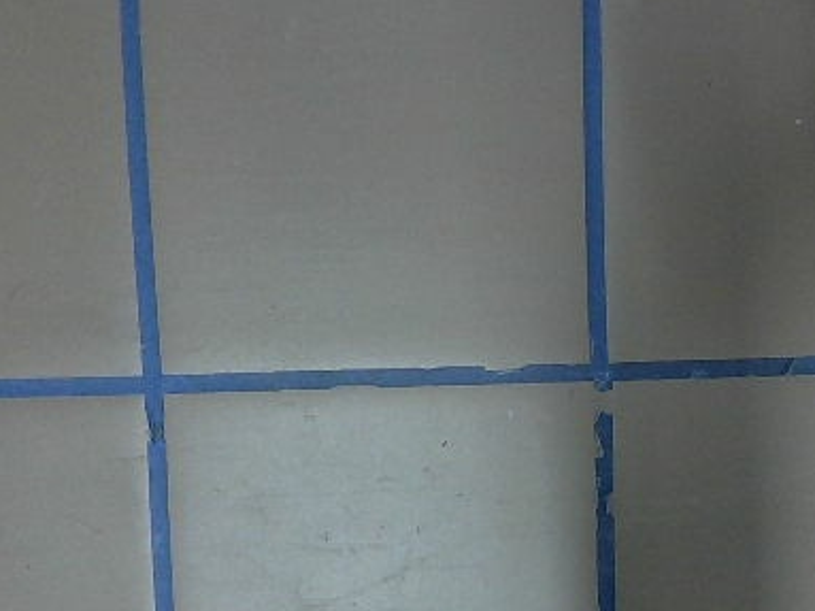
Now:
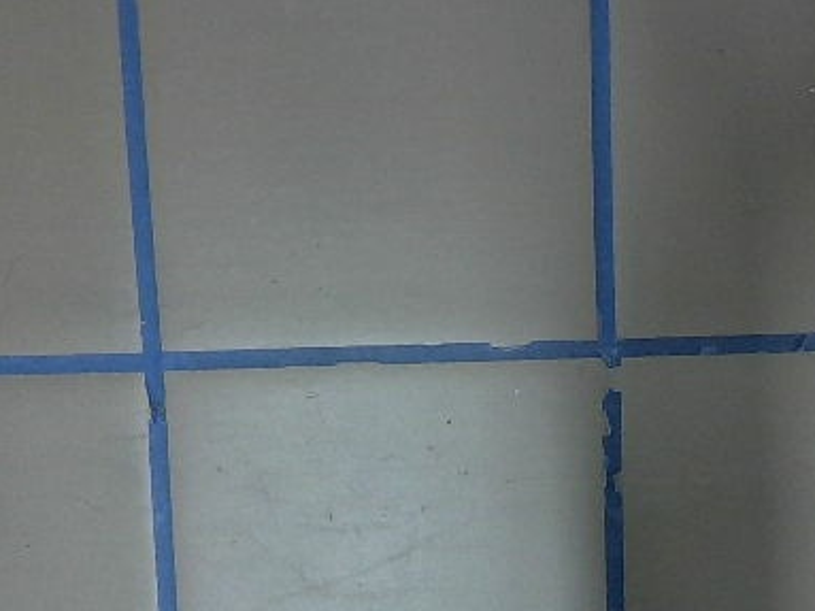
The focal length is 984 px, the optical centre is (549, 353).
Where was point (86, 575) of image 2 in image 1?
[84, 595]
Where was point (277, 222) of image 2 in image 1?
[276, 248]
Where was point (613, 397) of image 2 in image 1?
[605, 419]
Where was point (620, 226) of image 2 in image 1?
[611, 252]
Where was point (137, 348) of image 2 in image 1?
[136, 371]
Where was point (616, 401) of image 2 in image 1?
[608, 424]
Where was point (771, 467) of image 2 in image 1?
[759, 488]
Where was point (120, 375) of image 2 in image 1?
[119, 398]
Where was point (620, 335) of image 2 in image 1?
[611, 359]
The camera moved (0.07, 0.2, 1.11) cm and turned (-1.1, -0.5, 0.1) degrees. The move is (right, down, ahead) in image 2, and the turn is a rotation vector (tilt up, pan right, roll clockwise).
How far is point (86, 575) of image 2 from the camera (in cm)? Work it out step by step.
Same point in image 1: (84, 595)
Lens distortion: small
With the camera's turn undone = (84, 595) rotated by (1.1, 0.5, -0.1) degrees = (97, 575)
Shift in x = 97 − 86 = 11 px
Pixels from centre = 97 − 549 = -452 px
Depth = (focal length × move right − pixels from centre × move ahead) / shift = (984 × 0.07 − (-452) × 1.11) / 11 = (68.88 − (-501.72)) / 11 = 570.6 / 11 = 51.9 cm
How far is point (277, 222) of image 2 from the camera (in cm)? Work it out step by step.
Same point in image 1: (276, 248)
Lens distortion: small
With the camera's turn undone = (276, 248) rotated by (1.1, 0.5, -0.1) degrees = (284, 230)
Shift in y = 230 − 222 = 8 px, too small to triangulate
Depth by eye ≈ 51.0 cm
